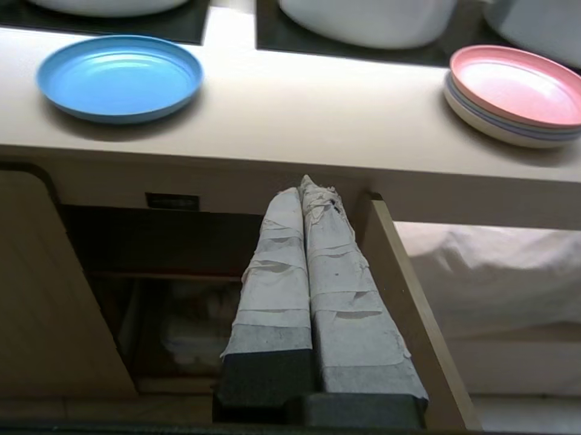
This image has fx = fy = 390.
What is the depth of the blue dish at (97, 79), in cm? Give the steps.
Physical span ≈ 19.6 cm
Endpoints: (37, 79), (201, 79)
Span in the image = 201 − 37 = 164 px
Depth = focal length × physical span / span in the image = 390 × 19.6 / 164 = 46.6 cm
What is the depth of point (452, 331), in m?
0.929
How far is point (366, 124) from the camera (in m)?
0.518
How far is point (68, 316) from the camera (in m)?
0.699
